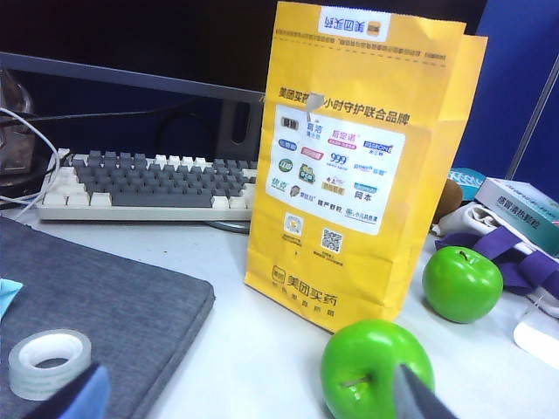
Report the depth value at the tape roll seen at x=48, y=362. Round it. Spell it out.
Twenty-six centimetres
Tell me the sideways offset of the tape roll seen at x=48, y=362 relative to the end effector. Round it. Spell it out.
Fifteen centimetres to the left
